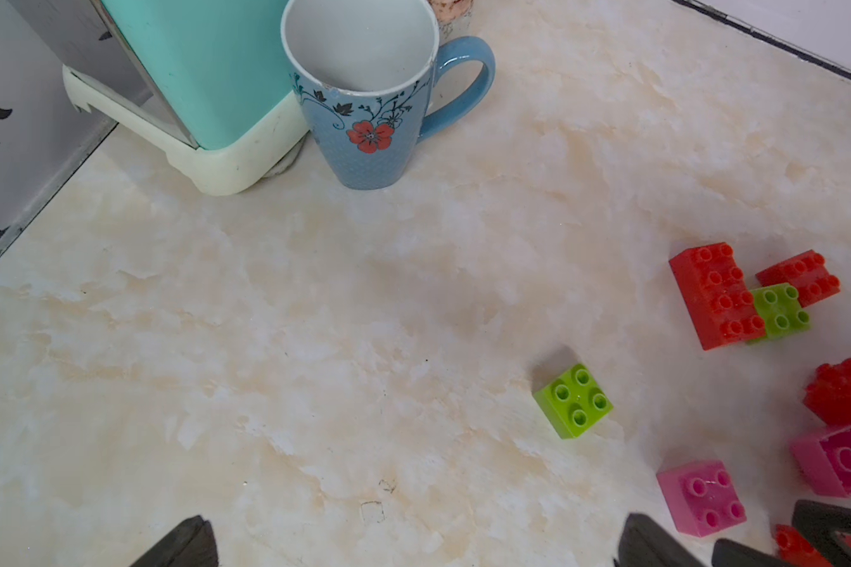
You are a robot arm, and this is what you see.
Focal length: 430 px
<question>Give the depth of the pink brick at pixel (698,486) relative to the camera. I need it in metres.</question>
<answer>0.242 metres.</answer>
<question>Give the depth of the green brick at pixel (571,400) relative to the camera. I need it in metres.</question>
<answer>0.251 metres.</answer>
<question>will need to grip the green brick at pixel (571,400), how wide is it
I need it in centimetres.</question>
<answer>3.5 centimetres.</answer>
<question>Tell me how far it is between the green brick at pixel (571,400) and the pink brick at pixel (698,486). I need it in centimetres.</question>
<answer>8.2 centimetres.</answer>
